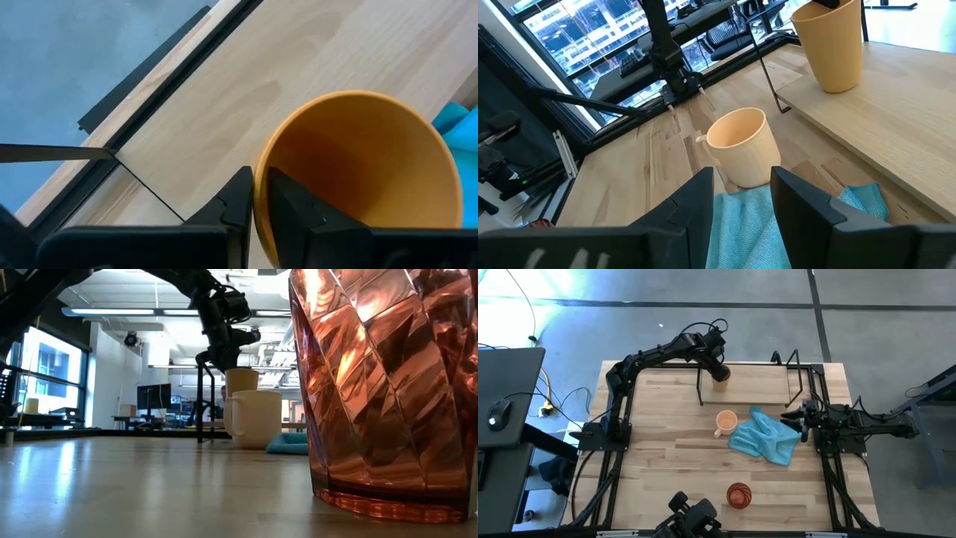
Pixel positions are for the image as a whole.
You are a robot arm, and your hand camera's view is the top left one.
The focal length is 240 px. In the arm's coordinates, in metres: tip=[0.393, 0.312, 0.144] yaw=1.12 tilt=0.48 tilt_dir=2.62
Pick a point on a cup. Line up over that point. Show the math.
Cup: pixel (359, 164)
Spot straight below the gripper: (249, 173)
Offset right in the image ≈ 0.058 m
Offset up in the image ≈ 0.006 m
Image right, in the arm's axes = (cos(yaw), sin(yaw)) = (cos(1.12), sin(1.12)) = (0.436, 0.900)
Image up, in the arm's axes = (-sin(yaw), cos(yaw)) = (-0.900, 0.436)
Move = offset right · image right + offset up · image up = 0.058 · (0.436, 0.900) + 0.006 · (-0.900, 0.436) = (0.020, 0.055) m
New position = tip + move = (0.393, 0.312) + (0.020, 0.055) = (0.413, 0.367) m
Length of the move = √(0.020² + 0.055²) = 0.059 m
Already lined up (within 0.02 m)? 0.059 ≥ 0.02, so no
